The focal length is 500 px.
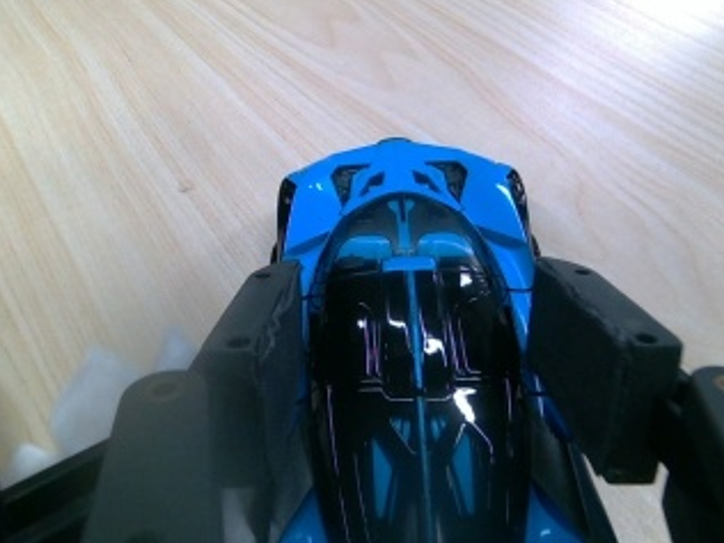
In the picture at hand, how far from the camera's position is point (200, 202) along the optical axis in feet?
0.56

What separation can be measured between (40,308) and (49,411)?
0.04m

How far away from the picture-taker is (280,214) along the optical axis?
0.14 meters

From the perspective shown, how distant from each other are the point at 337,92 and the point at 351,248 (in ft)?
0.33

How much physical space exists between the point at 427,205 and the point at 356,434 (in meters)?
0.06

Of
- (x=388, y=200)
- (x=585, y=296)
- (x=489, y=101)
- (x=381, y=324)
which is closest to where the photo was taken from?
(x=585, y=296)

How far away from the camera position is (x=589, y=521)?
0.268 feet

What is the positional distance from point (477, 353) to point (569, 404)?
0.02m

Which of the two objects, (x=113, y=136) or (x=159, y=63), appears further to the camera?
(x=159, y=63)

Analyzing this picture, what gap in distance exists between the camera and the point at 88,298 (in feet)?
0.49

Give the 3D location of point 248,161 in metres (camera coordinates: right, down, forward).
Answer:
(-0.040, -0.039, 0.179)

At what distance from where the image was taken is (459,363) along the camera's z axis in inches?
3.70

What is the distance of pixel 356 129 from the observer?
184mm

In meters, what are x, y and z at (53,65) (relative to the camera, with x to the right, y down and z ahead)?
(-0.139, -0.093, 0.225)

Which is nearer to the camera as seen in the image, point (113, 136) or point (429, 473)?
point (429, 473)

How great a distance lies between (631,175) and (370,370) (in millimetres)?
121

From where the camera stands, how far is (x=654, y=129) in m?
0.17

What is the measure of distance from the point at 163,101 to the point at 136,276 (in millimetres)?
86

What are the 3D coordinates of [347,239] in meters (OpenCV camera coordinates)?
(-0.004, -0.008, 0.126)

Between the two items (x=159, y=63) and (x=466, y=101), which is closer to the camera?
(x=466, y=101)

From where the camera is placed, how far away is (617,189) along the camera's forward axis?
159 millimetres

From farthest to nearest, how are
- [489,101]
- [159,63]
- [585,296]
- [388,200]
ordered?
[159,63]
[489,101]
[388,200]
[585,296]

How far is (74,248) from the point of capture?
16.2 cm
